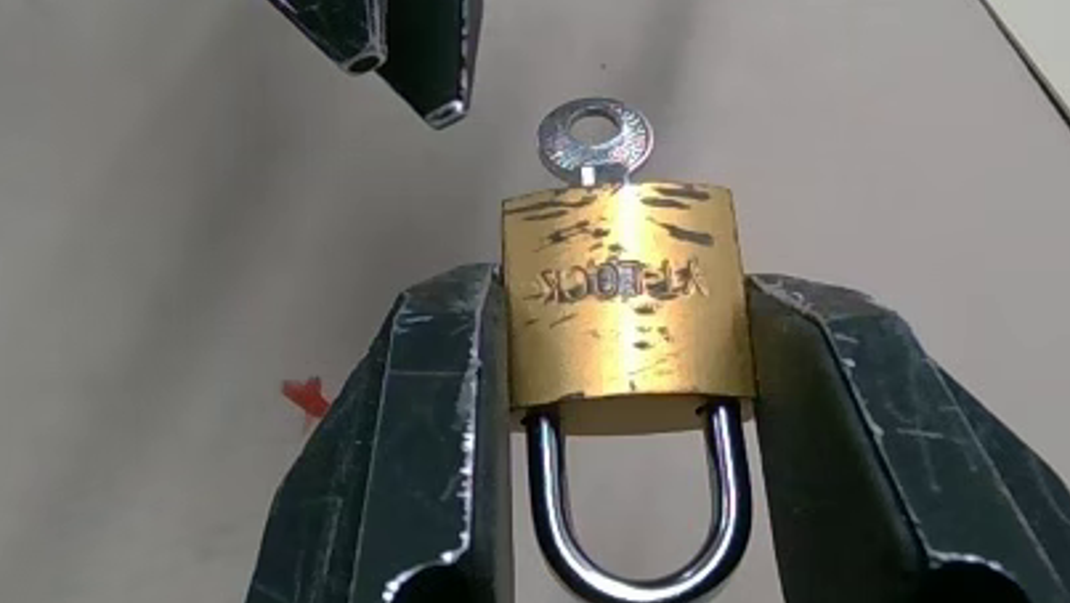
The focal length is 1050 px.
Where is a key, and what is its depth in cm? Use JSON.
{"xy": [593, 136], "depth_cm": 11.6}
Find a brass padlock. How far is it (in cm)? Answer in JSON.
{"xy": [625, 320], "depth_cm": 9.8}
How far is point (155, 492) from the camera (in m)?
0.17
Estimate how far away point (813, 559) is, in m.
0.08
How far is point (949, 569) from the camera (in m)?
0.06
